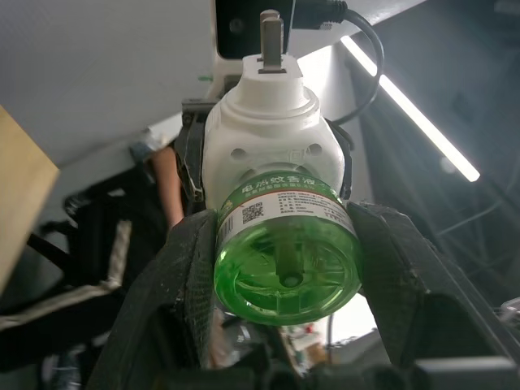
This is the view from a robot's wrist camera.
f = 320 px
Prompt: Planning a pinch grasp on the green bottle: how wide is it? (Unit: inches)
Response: 1.4 inches wide.

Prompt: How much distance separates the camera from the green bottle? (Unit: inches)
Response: Maybe 3.2 inches.

